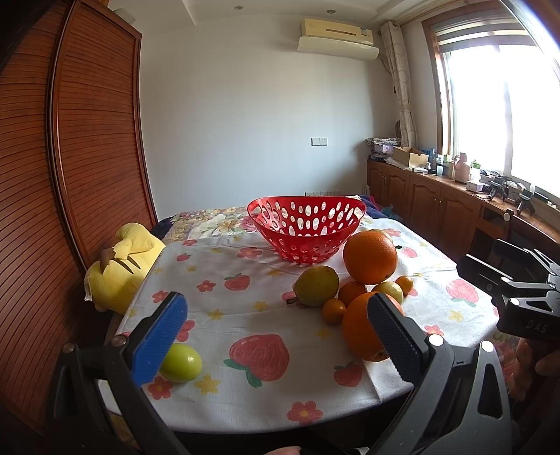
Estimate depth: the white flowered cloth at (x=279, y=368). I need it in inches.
8.7
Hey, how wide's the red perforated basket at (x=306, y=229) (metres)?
0.171
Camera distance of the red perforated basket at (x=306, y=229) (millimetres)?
539
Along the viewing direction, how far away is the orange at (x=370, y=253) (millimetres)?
278
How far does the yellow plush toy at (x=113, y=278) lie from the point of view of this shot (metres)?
0.472
